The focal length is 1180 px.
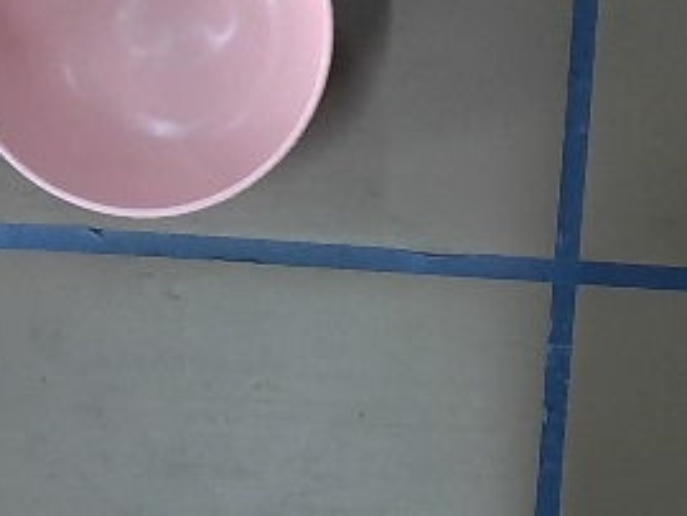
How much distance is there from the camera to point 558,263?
0.468m

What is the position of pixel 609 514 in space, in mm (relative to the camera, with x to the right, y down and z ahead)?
(109, 106, 475)

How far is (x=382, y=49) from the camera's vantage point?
1.539 ft

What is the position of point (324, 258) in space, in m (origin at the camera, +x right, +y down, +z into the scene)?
(-0.007, 0.000, 0.481)

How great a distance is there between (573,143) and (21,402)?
24.8 cm

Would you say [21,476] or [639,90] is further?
[21,476]

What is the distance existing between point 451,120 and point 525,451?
0.453 ft

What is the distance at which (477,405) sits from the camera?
1.569 ft

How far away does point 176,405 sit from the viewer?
1.629ft

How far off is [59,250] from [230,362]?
0.082 meters

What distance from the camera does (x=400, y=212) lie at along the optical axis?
47.5 centimetres

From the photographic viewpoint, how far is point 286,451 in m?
0.492

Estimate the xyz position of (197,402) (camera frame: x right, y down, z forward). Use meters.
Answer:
(-0.059, 0.059, 0.495)

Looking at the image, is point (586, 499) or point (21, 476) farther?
point (21, 476)

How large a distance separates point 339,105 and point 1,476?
20.7cm

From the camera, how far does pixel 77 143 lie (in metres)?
0.460

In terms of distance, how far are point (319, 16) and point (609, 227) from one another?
0.467 feet

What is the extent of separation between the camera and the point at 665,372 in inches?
18.33

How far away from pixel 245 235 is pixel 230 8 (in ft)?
0.293

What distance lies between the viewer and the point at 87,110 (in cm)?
47.3
